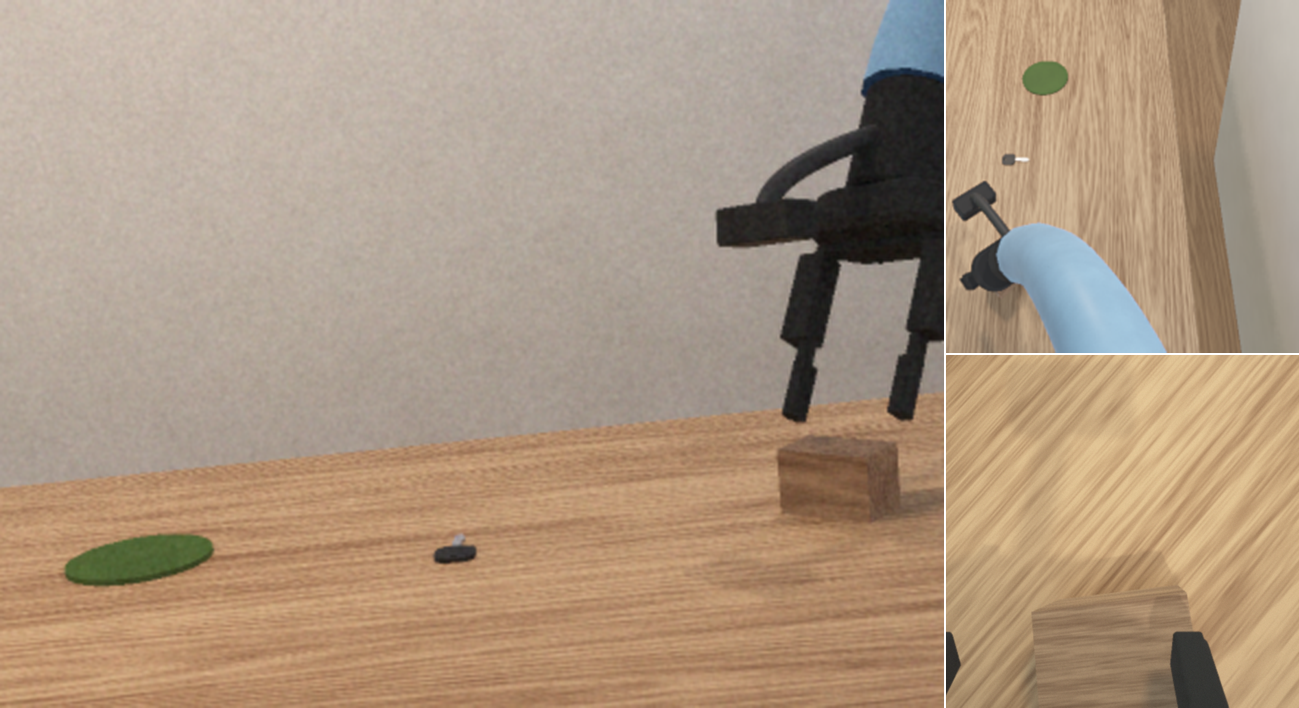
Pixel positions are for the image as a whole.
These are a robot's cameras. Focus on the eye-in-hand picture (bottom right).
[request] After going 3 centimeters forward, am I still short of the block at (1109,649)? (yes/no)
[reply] No.
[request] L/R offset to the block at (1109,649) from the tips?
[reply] Right 14 millimeters.
